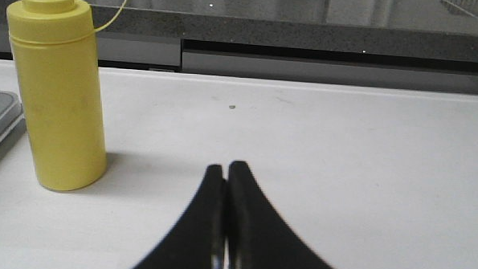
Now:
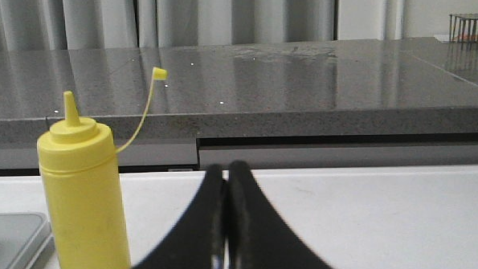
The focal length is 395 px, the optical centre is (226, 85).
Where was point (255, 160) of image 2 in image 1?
[239, 68]
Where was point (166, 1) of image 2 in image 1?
out of view
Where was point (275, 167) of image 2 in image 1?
[259, 77]
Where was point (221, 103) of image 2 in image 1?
[210, 5]
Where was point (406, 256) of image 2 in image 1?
[378, 167]
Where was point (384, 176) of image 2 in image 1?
[365, 95]
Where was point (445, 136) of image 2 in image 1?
[432, 62]
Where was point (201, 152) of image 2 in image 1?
[185, 54]
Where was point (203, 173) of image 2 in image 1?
[185, 75]
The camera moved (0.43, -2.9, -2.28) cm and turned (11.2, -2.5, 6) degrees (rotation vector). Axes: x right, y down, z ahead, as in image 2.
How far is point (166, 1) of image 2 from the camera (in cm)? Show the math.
Match in image 1: out of view, so can't triangulate
Estimated depth: about 116.3 cm
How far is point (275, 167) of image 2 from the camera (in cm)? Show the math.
Match in image 1: (259, 77)
Lens distortion: small
Without the rotation = (259, 77) rotated by (-11.2, 2.5, -6) degrees = (280, 151)
Disparity in y = 151 - 167 = -16 px
Pixels from centre = 151 - 85 = 66 px
Depth = (focal length * move down - pixels from centre * move ahead) / disparity = (395 * (-2.9) - 66 * (-2.28)) / (-16) = (-1145.5 - (-150.48)) / (-16) = -995.02 / (-16) = 62.2 cm
